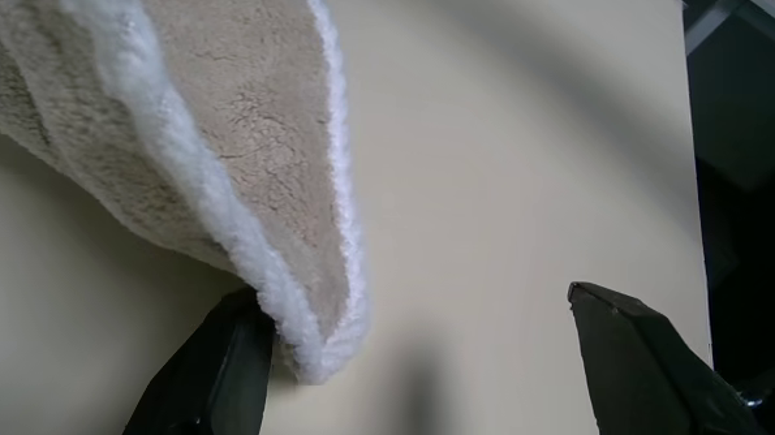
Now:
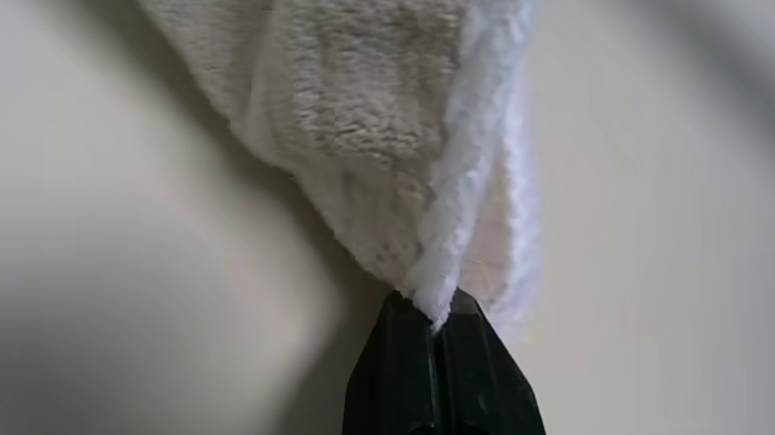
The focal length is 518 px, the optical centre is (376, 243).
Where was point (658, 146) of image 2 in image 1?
[524, 181]
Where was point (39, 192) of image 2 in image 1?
out of view
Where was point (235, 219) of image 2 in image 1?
[92, 314]
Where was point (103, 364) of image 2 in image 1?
out of view
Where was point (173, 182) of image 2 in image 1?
[26, 288]
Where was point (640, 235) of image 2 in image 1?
[508, 268]
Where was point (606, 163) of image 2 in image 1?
[473, 205]
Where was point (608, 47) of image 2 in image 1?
[474, 94]
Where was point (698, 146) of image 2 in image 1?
[564, 175]
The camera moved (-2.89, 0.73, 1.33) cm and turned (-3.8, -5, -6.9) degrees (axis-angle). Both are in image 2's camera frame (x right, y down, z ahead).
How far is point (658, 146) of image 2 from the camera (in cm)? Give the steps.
Same point in image 1: (524, 181)
Lens distortion: small
With the camera's turn undone = (524, 181) rotated by (3.8, 5, 6.9) degrees = (585, 165)
Shift in x = 585 - 658 = -73 px
Pixels from centre = 585 - 376 = 209 px
Depth = (focal length * move right - pixels from centre * move ahead) / shift = (518 * (-2.89) - 209 * 1.33) / (-73) = (-1497.02 - 277.97) / (-73) = -1774.99 / (-73) = 24.3 cm
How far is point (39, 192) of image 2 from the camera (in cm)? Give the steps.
Same point in image 1: out of view, so can't triangulate
Estimated depth ≈ 11.1 cm
